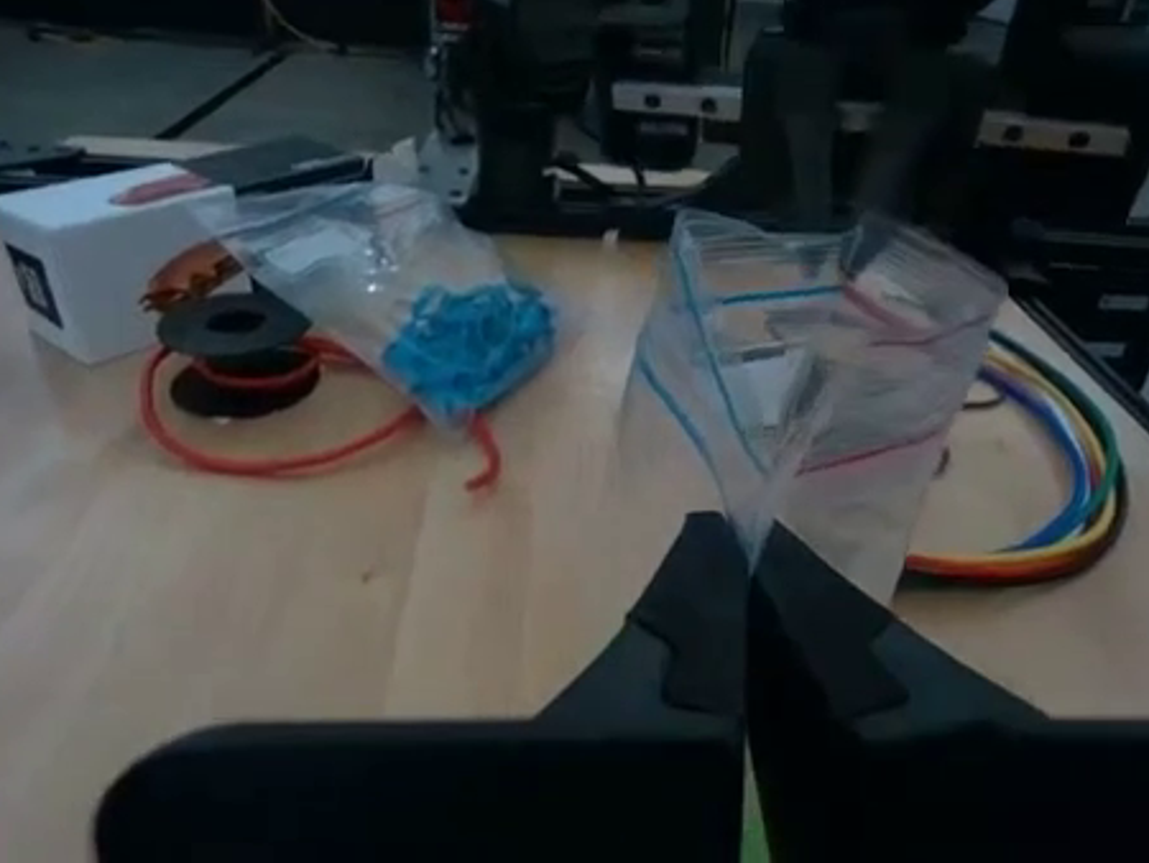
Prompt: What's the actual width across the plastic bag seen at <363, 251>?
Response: Approximately 16 cm

